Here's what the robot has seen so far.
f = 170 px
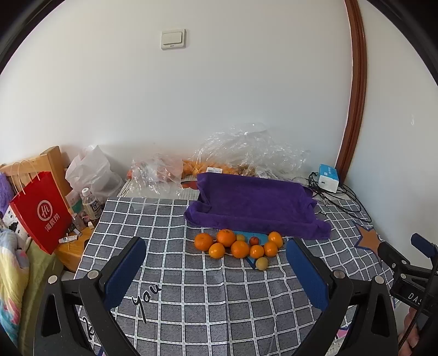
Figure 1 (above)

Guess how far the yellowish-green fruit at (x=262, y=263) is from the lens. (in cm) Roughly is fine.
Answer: roughly 31 cm
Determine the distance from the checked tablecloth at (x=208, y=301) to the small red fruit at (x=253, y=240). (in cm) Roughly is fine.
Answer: roughly 17 cm
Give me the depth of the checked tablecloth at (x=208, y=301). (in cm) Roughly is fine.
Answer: roughly 25 cm
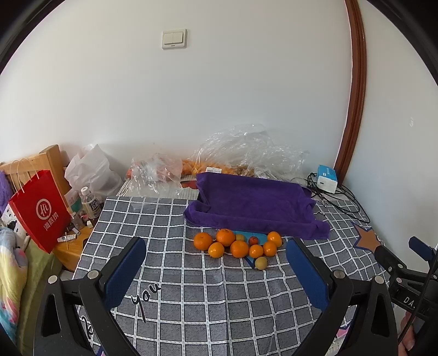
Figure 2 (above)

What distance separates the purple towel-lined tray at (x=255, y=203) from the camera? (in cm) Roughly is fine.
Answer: roughly 50 cm
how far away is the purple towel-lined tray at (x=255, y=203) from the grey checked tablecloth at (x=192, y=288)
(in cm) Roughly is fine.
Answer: roughly 31 cm
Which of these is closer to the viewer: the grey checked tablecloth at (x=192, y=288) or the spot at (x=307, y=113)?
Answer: the grey checked tablecloth at (x=192, y=288)
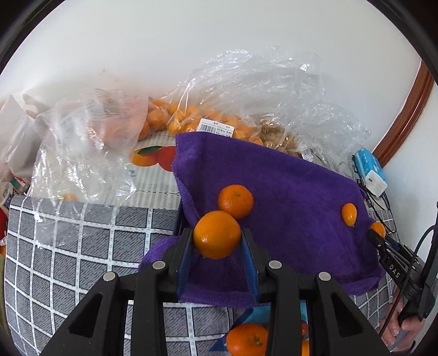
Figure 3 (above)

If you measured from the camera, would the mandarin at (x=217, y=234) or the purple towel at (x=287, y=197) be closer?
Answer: the mandarin
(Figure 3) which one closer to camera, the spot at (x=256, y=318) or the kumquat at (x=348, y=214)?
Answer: the spot at (x=256, y=318)
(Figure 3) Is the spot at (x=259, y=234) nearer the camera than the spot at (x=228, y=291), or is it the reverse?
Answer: the spot at (x=228, y=291)
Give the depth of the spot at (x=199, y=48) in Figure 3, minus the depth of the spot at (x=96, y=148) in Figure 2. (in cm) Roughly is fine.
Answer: -28 cm
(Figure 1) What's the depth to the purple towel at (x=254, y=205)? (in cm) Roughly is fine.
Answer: roughly 48 cm
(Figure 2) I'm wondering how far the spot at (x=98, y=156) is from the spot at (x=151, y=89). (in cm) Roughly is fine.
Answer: roughly 33 cm
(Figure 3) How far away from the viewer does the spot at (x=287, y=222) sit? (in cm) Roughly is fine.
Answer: roughly 21 cm
